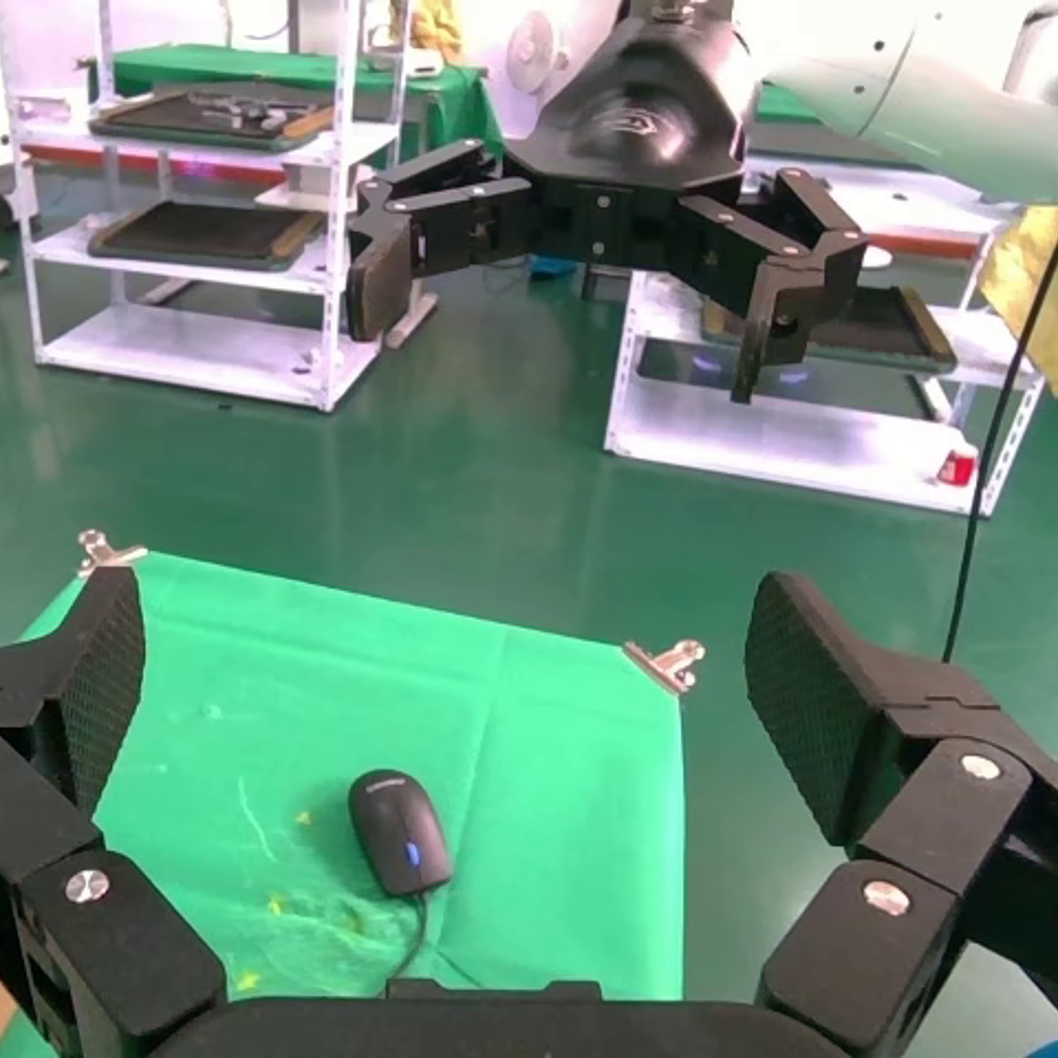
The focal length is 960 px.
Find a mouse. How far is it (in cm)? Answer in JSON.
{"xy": [402, 829], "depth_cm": 66.5}
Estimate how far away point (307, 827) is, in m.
0.695
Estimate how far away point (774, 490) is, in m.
2.315
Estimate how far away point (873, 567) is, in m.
2.066
